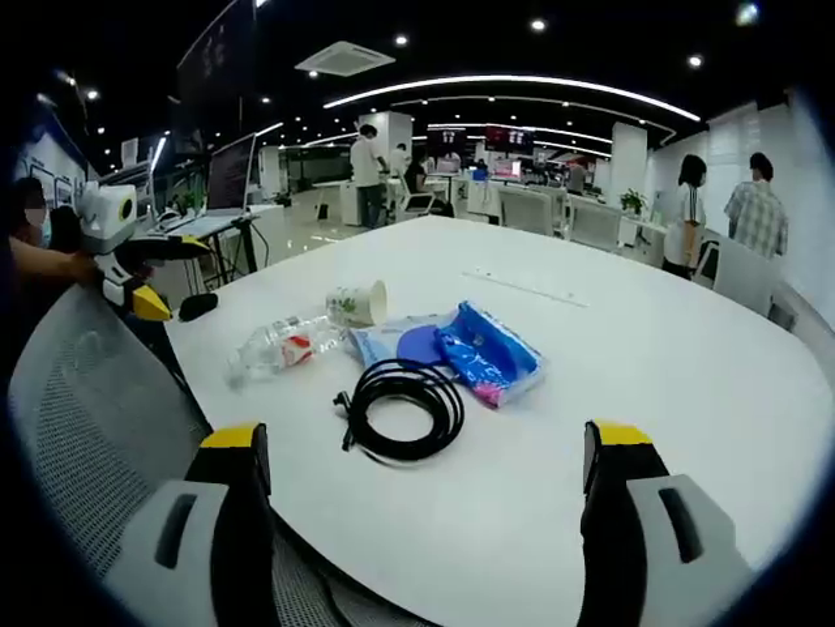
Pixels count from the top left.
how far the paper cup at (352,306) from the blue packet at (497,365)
22.3 cm

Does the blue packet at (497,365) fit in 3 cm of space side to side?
nope

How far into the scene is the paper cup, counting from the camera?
40.3 cm

